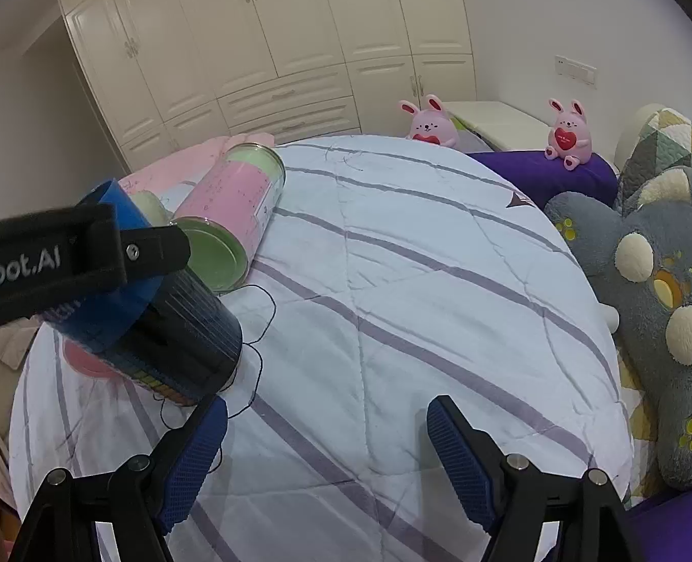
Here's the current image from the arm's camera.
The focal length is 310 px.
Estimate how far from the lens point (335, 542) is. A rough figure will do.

Around 0.09 meters.

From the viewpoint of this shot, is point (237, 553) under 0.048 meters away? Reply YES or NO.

NO

